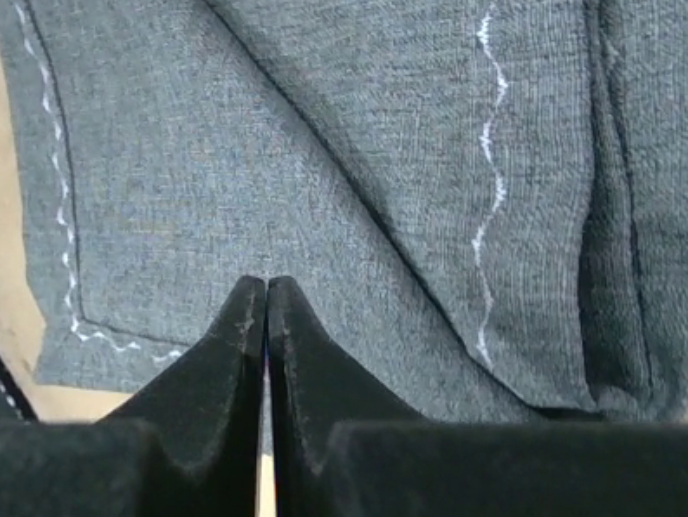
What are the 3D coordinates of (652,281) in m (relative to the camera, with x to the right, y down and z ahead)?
(0.061, 0.004, 0.157)

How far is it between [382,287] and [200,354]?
10.0 centimetres

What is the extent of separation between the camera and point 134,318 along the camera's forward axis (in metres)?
0.267

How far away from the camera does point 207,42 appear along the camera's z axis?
0.714 feet

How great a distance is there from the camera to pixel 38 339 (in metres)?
0.344

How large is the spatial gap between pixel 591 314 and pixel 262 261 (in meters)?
0.098

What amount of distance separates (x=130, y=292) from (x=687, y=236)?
18.4cm

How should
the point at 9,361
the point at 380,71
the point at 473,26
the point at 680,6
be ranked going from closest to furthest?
the point at 680,6
the point at 473,26
the point at 380,71
the point at 9,361

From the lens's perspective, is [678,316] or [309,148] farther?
[309,148]

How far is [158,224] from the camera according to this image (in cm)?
25.2

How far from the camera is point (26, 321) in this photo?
1.142 ft

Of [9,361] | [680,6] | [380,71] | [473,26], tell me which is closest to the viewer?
[680,6]

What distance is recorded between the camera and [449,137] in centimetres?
17.7

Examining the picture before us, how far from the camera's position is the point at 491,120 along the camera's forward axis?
16.8 cm

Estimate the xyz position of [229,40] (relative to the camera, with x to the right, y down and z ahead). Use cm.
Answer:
(-3.4, -6.4, 21.6)

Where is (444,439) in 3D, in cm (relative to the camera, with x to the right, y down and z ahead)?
(0.4, 0.8, 3.5)

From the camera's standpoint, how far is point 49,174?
0.935 feet

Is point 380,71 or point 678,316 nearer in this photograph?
point 678,316

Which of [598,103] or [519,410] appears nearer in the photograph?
[598,103]

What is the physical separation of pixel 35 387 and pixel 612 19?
0.308m

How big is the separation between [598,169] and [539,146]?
0.041 feet

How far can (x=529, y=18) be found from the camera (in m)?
0.156

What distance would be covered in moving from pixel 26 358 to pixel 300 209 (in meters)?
0.212
